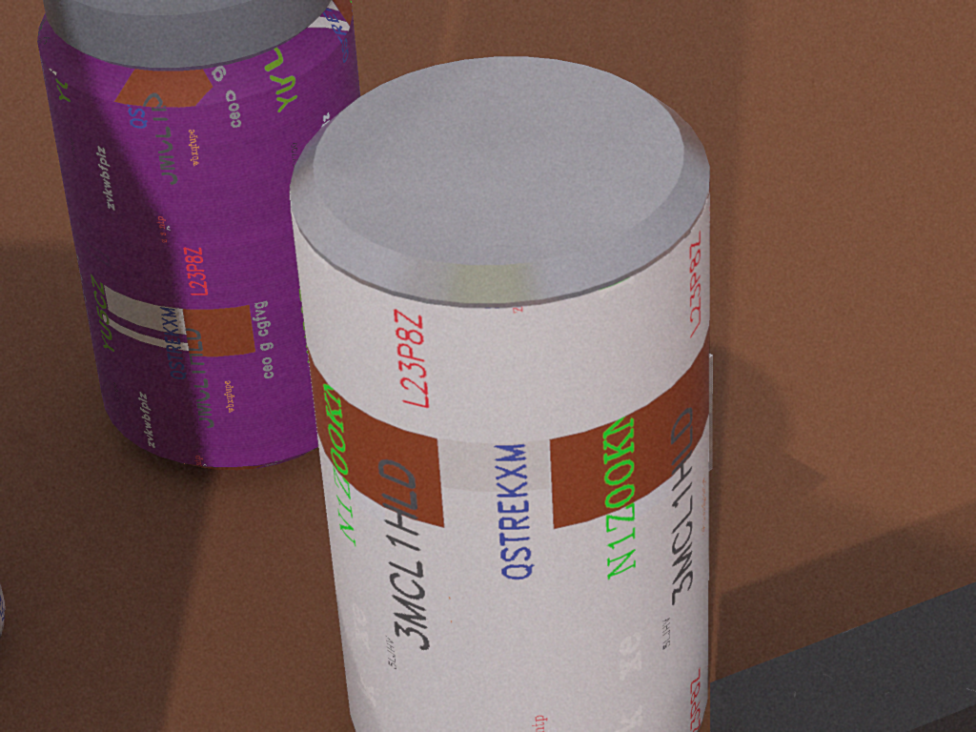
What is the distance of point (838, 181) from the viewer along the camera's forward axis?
611 mm

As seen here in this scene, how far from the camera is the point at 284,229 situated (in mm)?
500

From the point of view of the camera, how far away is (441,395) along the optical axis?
0.398 meters

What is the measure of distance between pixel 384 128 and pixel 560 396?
0.054m

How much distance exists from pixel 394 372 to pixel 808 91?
0.269 meters

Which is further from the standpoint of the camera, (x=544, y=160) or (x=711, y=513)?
(x=711, y=513)

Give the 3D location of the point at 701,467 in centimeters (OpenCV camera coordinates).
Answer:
(3.5, 1.7, 43.3)

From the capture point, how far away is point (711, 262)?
0.588 meters

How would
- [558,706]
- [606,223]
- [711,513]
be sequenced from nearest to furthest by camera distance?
[606,223], [558,706], [711,513]

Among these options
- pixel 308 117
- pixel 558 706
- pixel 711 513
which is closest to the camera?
pixel 558 706

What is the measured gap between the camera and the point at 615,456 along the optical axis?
40.9 centimetres

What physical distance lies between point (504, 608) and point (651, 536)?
0.027 m

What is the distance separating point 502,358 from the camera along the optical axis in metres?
0.391

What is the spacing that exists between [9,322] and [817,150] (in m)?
0.194

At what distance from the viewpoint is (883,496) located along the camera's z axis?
1.720 ft

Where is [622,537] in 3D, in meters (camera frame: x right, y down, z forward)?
(0.022, 0.028, 0.420)

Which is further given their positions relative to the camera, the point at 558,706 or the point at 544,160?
the point at 558,706

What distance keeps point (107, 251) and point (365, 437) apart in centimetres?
11.4

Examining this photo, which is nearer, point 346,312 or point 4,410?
point 346,312

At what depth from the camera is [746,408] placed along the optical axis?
548 mm

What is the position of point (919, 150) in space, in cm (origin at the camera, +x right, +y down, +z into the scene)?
(10.2, -5.1, 61.9)

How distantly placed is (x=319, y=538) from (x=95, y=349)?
0.203ft

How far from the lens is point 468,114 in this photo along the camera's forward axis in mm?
418
